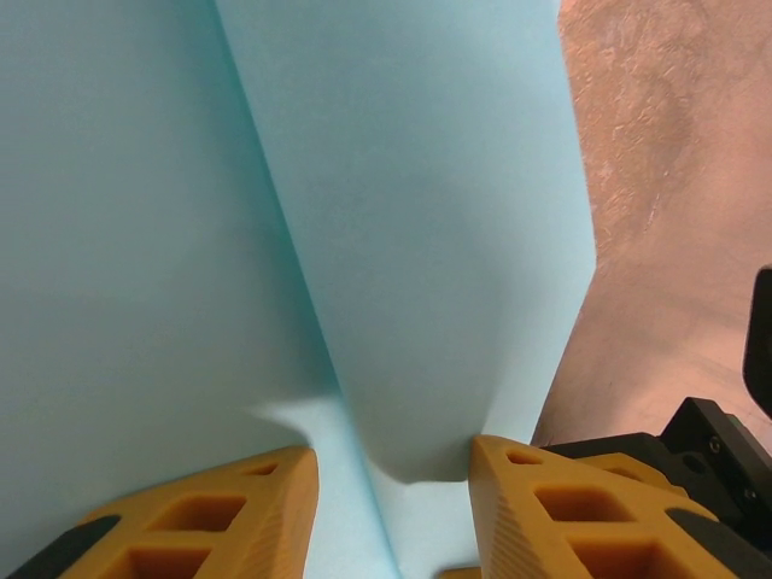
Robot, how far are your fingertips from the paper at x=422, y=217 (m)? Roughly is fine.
Estimated at 0.05 meters.
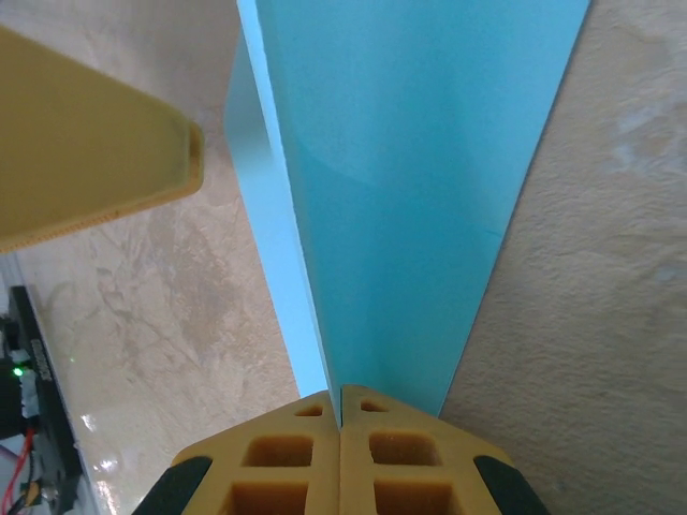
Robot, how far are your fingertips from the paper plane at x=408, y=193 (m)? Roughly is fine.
Estimated at 0.05 meters.
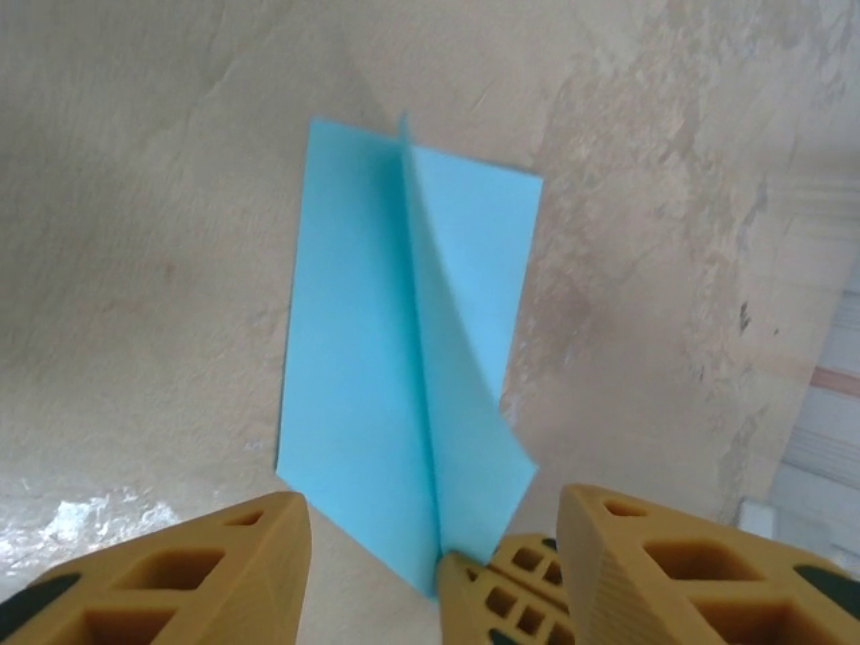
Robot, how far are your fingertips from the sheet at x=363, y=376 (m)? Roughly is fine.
Estimated at 0.08 meters.
